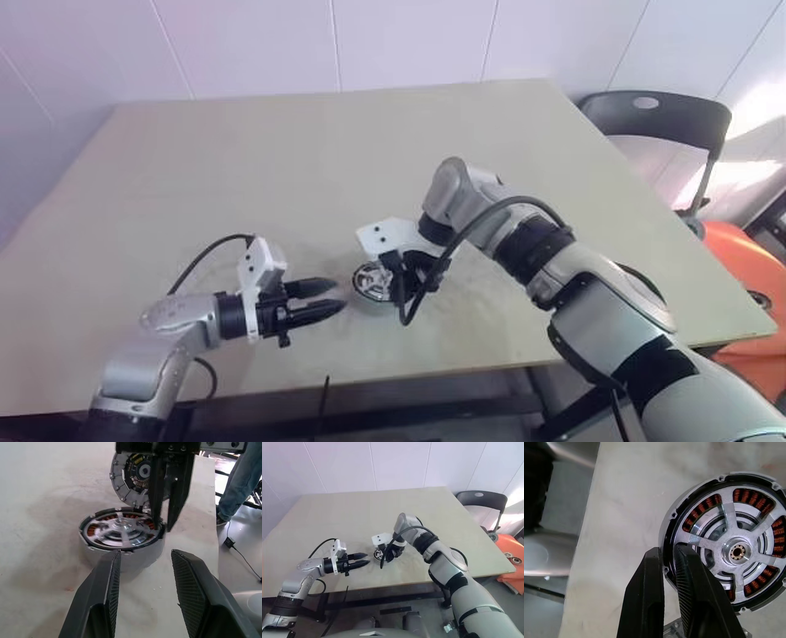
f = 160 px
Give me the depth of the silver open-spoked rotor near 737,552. About 10 centimetres
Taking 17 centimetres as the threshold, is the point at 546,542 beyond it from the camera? Yes
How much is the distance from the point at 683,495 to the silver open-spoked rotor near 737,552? About 5 centimetres
